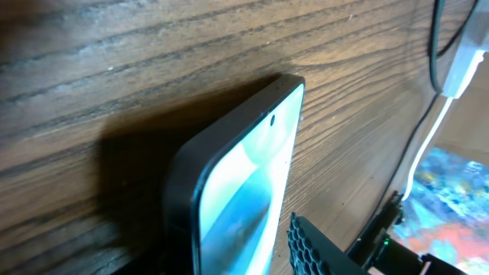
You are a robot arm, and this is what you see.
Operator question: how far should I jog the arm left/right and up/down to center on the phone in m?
Left: 0.004 meters; up: 0.035 meters.
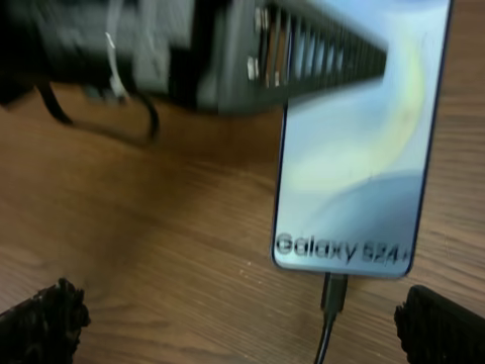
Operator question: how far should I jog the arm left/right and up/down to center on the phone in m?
Right: 0.051 meters; up: 0.029 meters.
